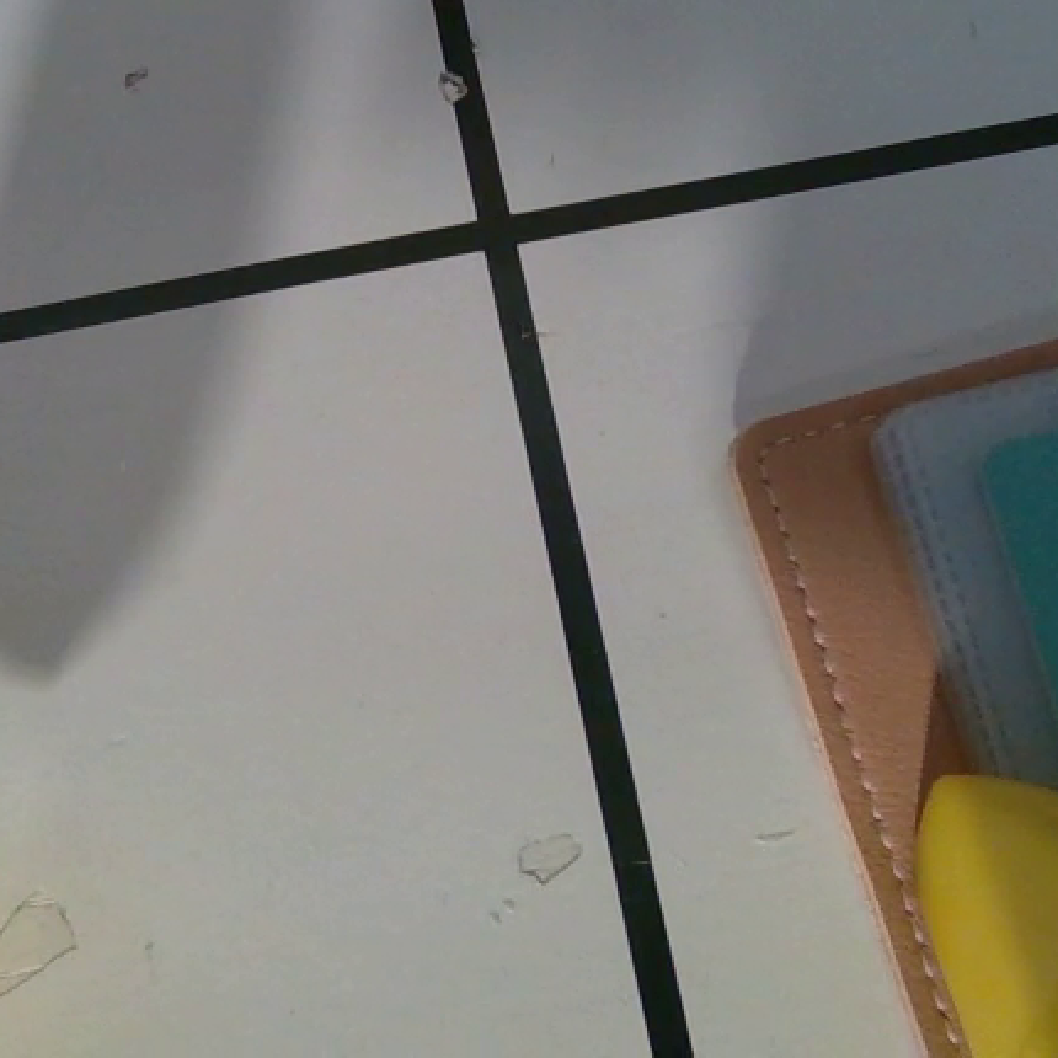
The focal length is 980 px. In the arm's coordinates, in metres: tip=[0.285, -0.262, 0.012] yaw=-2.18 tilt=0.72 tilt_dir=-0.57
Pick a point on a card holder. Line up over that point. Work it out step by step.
Card holder: at (830, 616)
Going straight down, the gripper lands at: (432, 820)
Gap right in the image: about 0.042 m
Gap up in the image: about 0.021 m
Image right, in the arm's axes = (cos(yaw), sin(yaw)) = (cos(-2.18), sin(-2.18)) = (-0.572, -0.820)
Image up, in the arm's axes = (-sin(yaw), cos(yaw)) = (0.820, -0.572)
Move = gap right * image right + gap up * image up = 0.042 * (-0.572, -0.820) + 0.021 * (0.820, -0.572) = (-0.007, -0.046) m
New position = tip + move = (0.285, -0.262) + (-0.007, -0.046) = (0.278, -0.308) m
Distance to move = sqrt((-0.007)^2 + (-0.046)^2) = 0.047 m
Already lined up (within 0.02 m)? 0.047 >= 0.02, so no
